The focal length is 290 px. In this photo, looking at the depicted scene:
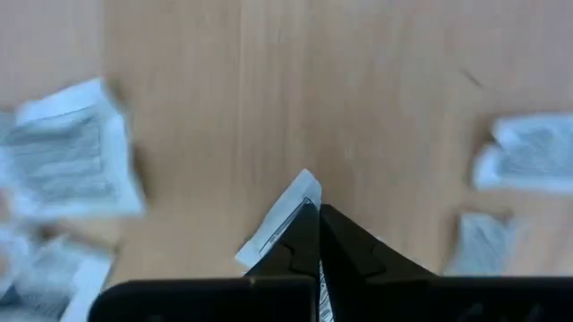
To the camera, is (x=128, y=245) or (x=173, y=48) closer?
(x=173, y=48)

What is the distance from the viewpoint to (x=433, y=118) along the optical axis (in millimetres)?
107

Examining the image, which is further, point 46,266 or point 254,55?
point 46,266

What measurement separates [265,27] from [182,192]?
69 mm

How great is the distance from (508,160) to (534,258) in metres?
0.050

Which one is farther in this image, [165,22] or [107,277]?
[107,277]

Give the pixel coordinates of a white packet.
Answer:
(286,223)

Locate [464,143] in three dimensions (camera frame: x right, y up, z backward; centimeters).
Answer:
(6.7, 0.8, -11.0)

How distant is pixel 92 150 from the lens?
0.349 ft

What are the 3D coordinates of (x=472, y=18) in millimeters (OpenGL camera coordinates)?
(62, 50, -97)

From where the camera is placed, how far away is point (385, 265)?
62 mm

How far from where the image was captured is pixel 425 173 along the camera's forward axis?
0.373 ft

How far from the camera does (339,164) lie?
112mm

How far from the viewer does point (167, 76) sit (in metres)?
0.102

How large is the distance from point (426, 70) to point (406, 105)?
14 millimetres

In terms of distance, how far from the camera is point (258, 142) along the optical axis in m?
0.109

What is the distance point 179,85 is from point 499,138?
12.1 cm

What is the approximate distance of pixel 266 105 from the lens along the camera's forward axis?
0.346 ft
